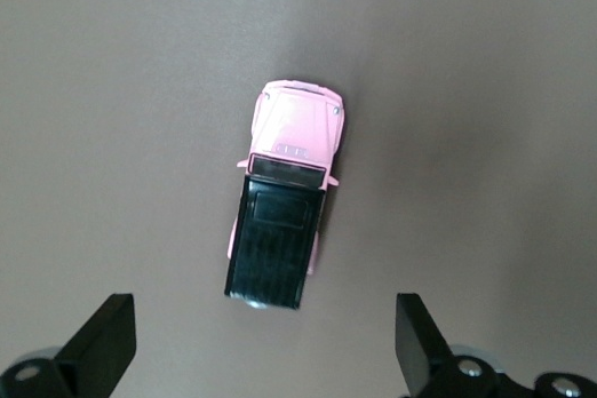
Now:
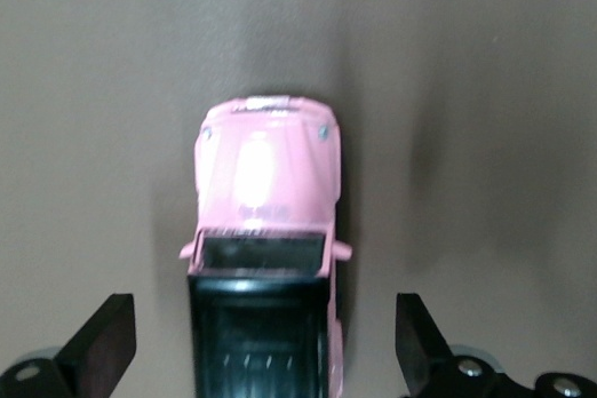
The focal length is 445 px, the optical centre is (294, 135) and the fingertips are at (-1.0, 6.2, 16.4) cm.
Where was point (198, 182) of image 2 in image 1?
[254, 125]
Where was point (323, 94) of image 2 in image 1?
[338, 87]
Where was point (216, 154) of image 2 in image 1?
[270, 110]
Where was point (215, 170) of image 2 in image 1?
[267, 120]
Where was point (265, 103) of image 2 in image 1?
[304, 86]
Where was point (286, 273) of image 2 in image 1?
[302, 182]
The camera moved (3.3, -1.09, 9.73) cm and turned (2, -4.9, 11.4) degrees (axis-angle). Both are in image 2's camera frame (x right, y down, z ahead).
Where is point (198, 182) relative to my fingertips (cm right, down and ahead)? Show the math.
Match in image 1: (254, 125)
Lens distortion: small
With the camera's turn undone = (254, 125) rotated by (-2, 4.9, -11.4) degrees = (292, 145)
Disparity in x = 292 - 198 = 94 px
Pixels from centre = 292 - 294 = -2 px
Depth = (focal length * move right - pixels from centre * move ahead) / disparity = (445 * 3.3 - (-2) * 9.73) / 94 = (1468.5 - (-19.46)) / 94 = 1487.96 / 94 = 15.8 cm
Right of the camera = (x - centre x) * depth / focal length = (198 - 294) * 15.8 / 445 = -3.4 cm
Down from the camera = (y - centre y) * depth / focal length = (182 - 135) * 15.8 / 445 = 1.7 cm
Offset = (right, down, depth) - fingertips = (-3.4, 1.7, 15.8) - (-1.0, 6.2, 16.4) = (-2.4, -4.5, -0.6) cm
Would the fingertips close on that exact spot? no
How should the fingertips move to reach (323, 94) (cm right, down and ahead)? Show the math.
Match in image 1: (338, 87)
Lens distortion: small
With the camera's turn undone = (338, 87) rotated by (-2, 4.9, -11.4) degrees = (367, 91)
Disparity in x = 367 - 323 = 44 px
Pixels from centre = 367 - 294 = 73 px
Depth = (focal length * move right - pixels from centre * move ahead) / disparity = (445 * 3.3 - 73 * 9.73) / 44 = (1468.5 - 710.29) / 44 = 758.21 / 44 = 17.2 cm
Right of the camera = (x - centre x) * depth / focal length = (323 - 294) * 17.2 / 445 = 1.1 cm
Down from the camera = (y - centre y) * depth / focal length = (94 - 135) * 17.2 / 445 = -1.6 cm
Offset = (right, down, depth) - fingertips = (1.1, -1.6, 17.2) - (-1.0, 6.2, 16.4) = (2.1, -7.8, 0.8) cm
Would the fingertips close on that exact spot? no
